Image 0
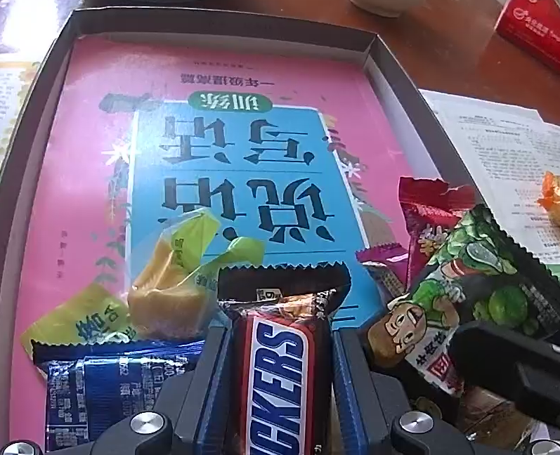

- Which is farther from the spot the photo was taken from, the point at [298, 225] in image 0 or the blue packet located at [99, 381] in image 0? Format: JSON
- {"estimate": "point at [298, 225] in image 0"}
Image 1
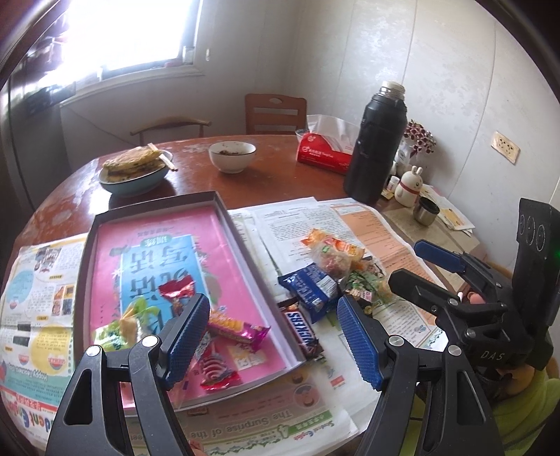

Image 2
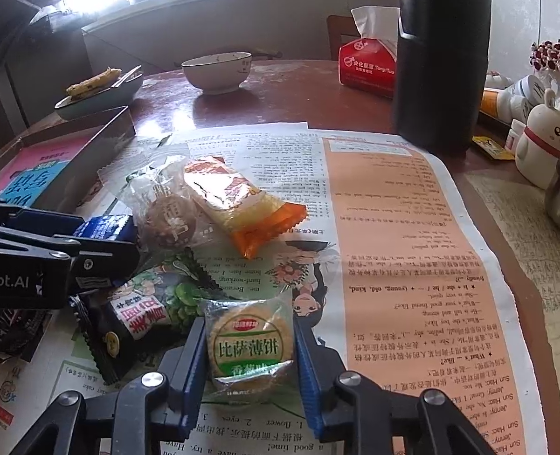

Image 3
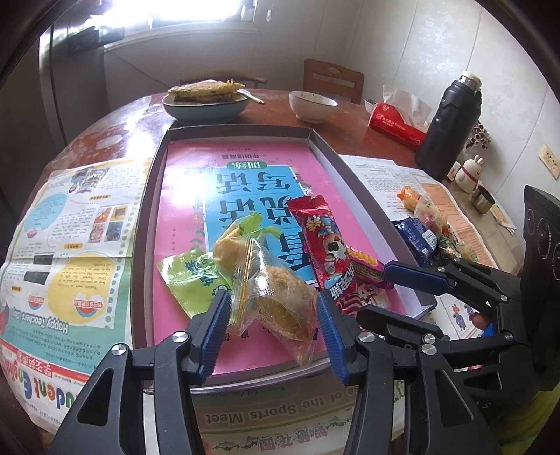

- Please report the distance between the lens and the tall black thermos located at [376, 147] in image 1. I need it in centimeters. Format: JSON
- {"estimate_cm": 40.0}
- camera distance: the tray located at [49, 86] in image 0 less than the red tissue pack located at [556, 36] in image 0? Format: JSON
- {"estimate": true}
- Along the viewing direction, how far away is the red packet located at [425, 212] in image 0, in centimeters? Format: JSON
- {"estimate_cm": 15.6}
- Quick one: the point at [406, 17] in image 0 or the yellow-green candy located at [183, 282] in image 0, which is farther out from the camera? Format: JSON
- {"estimate": "point at [406, 17] in image 0"}
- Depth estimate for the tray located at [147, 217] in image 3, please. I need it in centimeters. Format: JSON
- {"estimate_cm": 16.6}
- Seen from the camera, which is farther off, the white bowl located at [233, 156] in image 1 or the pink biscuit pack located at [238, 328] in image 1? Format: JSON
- {"estimate": "white bowl"}
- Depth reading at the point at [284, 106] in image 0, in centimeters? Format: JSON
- {"estimate_cm": 26.5}
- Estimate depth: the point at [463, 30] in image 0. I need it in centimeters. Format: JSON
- {"estimate_cm": 48.2}
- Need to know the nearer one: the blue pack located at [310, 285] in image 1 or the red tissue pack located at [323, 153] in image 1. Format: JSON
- {"estimate": "blue pack"}
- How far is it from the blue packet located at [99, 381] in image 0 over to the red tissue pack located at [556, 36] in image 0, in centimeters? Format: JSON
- {"estimate_cm": 62.9}
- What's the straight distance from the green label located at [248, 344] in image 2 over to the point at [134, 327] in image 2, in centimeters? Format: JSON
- {"estimate_cm": 5.0}
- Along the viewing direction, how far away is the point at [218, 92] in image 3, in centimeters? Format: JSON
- {"estimate_cm": 33.1}
